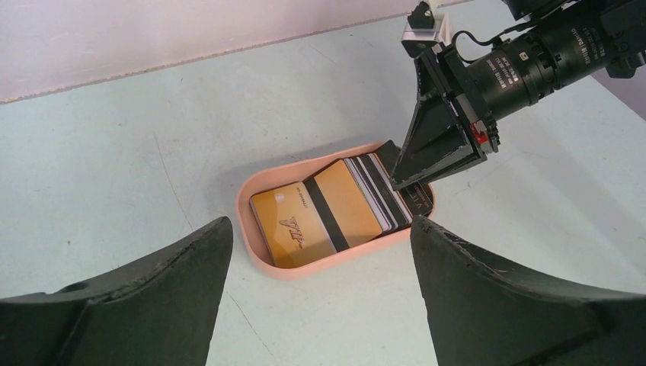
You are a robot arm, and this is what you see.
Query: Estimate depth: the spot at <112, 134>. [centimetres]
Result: I'd say 35.0 centimetres.
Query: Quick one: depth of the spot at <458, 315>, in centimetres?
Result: I'd say 9.7 centimetres.
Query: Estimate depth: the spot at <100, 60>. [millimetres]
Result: Maybe 365 millimetres.
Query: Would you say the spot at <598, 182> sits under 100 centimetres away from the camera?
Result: yes
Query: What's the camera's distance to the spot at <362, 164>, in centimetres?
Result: About 33.7 centimetres from the camera.
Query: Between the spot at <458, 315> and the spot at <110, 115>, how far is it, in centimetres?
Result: Somewhere around 40.1 centimetres.
